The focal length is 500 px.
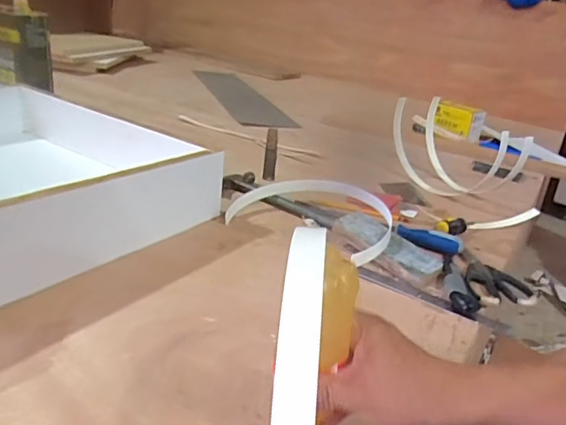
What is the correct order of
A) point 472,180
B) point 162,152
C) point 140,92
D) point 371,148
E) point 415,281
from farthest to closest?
point 140,92
point 371,148
point 472,180
point 162,152
point 415,281

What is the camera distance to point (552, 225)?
1.902 meters

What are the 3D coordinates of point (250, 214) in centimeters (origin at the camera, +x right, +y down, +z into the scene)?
(-5.4, 0.4, 86.9)

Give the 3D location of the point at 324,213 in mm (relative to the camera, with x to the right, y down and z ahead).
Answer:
(75, 2, 880)

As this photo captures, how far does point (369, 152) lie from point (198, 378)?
896 millimetres

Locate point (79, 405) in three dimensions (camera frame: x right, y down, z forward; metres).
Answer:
(-0.179, 0.172, 0.458)

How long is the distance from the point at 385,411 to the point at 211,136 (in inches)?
39.64

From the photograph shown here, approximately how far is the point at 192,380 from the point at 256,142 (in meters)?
0.809

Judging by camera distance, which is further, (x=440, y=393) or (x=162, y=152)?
(x=162, y=152)

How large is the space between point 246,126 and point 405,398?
1.081 meters

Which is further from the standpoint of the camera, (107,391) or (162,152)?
(162,152)

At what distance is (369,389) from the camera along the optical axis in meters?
0.364

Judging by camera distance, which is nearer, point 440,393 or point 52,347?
point 440,393

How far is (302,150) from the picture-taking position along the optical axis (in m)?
1.220

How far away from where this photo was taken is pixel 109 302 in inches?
23.80

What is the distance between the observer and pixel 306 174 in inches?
44.11

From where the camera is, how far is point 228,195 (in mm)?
925

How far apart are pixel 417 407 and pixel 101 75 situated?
169.9cm

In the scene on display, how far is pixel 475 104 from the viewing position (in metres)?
2.041

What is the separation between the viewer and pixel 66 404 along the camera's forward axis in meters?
0.459

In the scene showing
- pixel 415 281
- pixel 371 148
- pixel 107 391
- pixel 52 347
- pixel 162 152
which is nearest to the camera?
pixel 107 391

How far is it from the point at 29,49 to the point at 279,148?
0.573 m

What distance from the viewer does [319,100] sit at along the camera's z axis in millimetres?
2027
